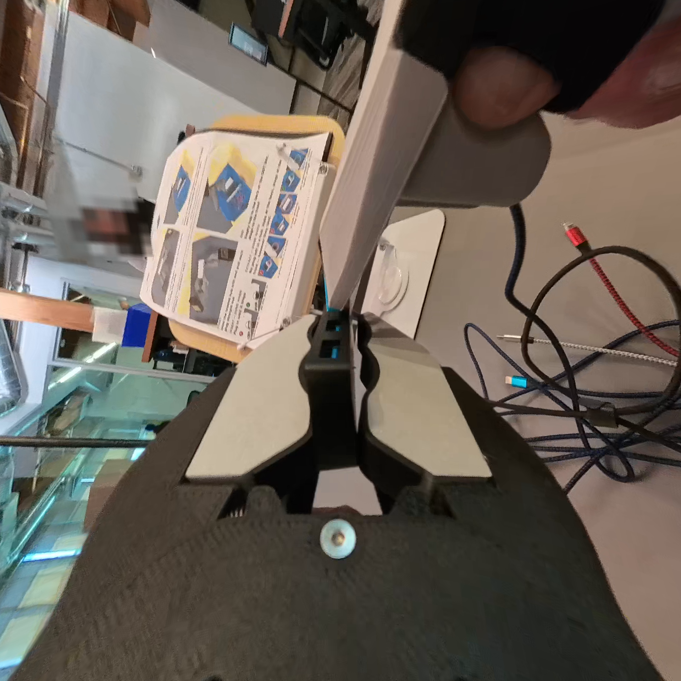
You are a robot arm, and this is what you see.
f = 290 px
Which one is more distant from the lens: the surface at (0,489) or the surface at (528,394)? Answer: surface at (0,489)
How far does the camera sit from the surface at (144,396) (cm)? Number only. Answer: 465.8
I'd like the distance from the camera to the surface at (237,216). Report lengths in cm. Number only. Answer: 40.2
